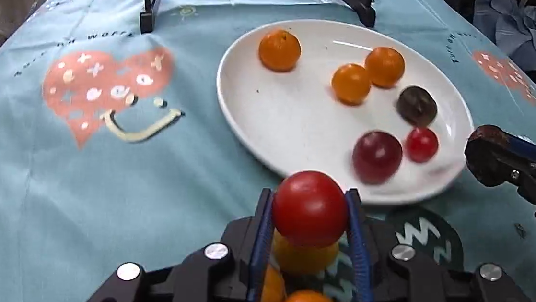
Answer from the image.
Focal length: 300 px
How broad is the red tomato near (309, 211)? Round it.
Around 3 centimeters.

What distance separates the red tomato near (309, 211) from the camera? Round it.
Around 10 centimeters.

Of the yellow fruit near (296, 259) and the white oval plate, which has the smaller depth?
The yellow fruit.

